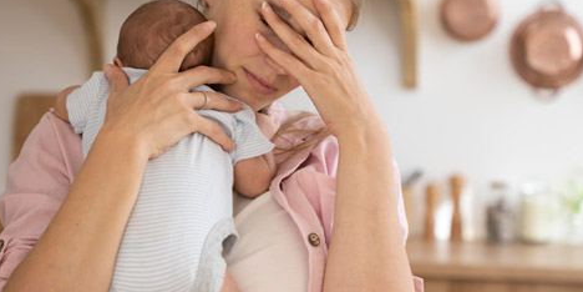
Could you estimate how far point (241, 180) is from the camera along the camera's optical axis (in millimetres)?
1223

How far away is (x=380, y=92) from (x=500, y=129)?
42cm

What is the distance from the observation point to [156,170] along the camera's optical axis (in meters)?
1.10

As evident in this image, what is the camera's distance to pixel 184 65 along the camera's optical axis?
121 centimetres

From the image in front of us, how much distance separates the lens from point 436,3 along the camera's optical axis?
3.17m

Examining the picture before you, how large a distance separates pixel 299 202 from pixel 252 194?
0.21 feet

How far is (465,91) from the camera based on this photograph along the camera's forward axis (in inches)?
124

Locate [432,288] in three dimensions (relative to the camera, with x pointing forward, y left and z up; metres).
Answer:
(2.65, -0.40, -0.40)

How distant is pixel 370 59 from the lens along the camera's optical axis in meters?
3.19

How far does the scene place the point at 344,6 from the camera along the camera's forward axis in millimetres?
1211

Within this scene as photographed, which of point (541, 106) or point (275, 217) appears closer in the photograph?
point (275, 217)

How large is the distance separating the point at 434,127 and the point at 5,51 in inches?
60.8

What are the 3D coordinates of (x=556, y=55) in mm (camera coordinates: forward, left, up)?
(3048, -864, 295)

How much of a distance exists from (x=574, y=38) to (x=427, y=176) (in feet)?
2.18

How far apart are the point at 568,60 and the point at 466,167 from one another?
19.2 inches

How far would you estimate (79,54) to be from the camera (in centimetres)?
336

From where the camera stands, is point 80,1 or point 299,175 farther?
point 80,1

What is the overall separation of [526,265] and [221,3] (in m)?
1.68

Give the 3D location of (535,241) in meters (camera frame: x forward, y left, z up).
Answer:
(3.01, -0.78, -0.31)

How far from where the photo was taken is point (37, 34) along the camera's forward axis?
3388 millimetres
